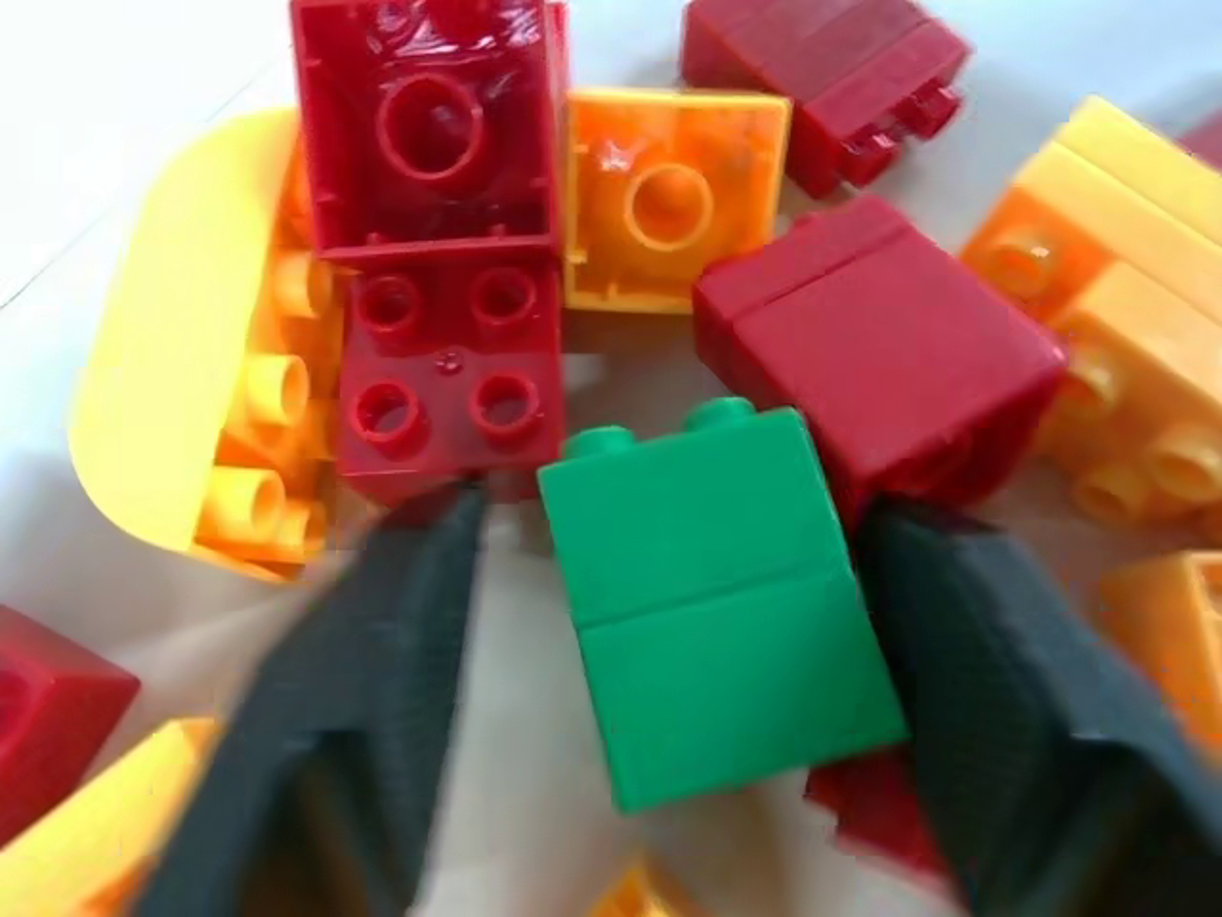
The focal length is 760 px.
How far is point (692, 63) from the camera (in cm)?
13.2
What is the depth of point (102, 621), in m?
0.111
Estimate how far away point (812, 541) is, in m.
0.084
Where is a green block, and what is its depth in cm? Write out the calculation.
Pixel: (736, 669)
Opposite edges: (680, 434), (764, 775)
Size in the image = sqrt((764 - 680)**2 + (775 - 434)**2) = 351 px
Real size ~ 3.8 cm
Depth = focal length * real size / size in the image = 760 * 3.8 / 351 = 8.2 cm
